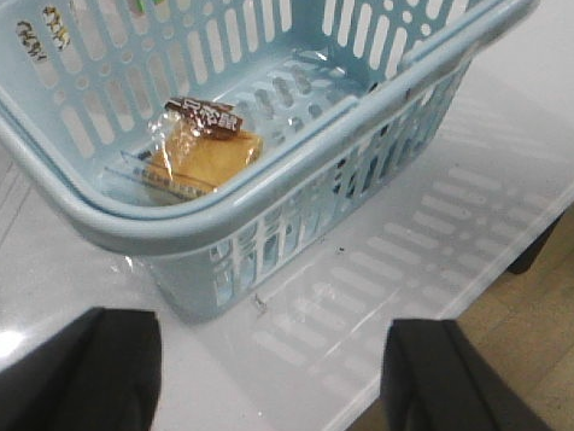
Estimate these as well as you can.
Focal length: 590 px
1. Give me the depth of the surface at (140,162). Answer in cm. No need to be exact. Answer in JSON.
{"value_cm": 49}
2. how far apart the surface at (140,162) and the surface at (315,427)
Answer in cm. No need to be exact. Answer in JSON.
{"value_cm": 25}
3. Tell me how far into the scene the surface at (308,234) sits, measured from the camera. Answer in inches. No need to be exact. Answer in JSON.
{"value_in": 17}
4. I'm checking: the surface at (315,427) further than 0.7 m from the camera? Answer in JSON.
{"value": false}
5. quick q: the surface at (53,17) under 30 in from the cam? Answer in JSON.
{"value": true}
